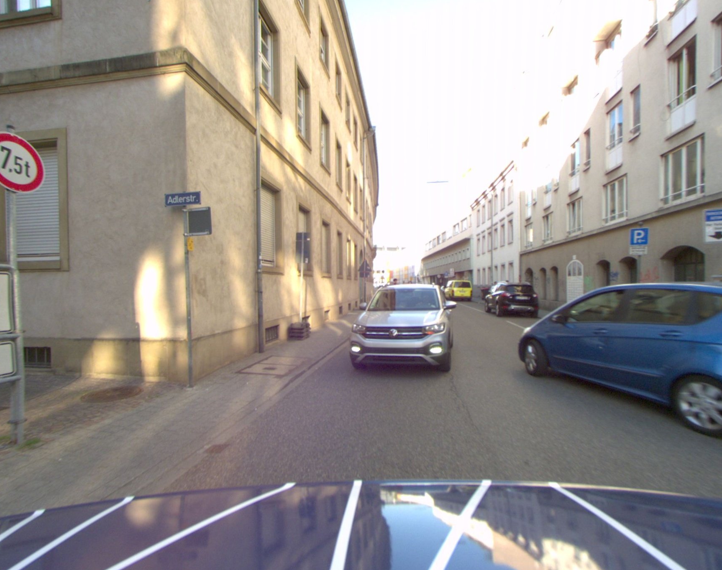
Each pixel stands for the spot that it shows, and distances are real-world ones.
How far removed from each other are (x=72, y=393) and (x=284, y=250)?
18.6 feet

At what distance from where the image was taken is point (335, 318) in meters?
16.5

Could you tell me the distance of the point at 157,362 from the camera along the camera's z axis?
235 inches

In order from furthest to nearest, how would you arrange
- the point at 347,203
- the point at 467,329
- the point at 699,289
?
1. the point at 347,203
2. the point at 467,329
3. the point at 699,289

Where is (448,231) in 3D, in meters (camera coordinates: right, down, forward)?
(12.22, -7.58, 54.00)

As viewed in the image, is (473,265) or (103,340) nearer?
(103,340)

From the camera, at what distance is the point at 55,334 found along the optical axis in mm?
6354

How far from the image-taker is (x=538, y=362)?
6.05 m

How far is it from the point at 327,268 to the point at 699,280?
38.8 ft

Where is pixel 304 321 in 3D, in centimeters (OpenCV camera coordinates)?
(-186, 118, 1232)

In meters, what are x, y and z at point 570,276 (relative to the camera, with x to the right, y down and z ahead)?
(9.73, -0.41, 17.85)

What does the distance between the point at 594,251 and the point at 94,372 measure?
1671cm

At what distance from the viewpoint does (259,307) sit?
8.38 m

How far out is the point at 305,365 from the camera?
7906 millimetres

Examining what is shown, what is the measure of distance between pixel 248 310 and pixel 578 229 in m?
15.3

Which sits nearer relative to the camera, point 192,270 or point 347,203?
point 192,270

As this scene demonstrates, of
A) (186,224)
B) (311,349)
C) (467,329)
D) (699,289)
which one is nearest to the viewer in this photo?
(186,224)

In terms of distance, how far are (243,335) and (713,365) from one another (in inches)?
282

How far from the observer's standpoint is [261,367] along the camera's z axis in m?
7.57

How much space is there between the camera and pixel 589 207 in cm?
1571

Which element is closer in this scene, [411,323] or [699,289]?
[411,323]

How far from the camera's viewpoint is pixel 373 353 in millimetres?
6128

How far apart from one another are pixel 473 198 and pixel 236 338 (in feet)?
124
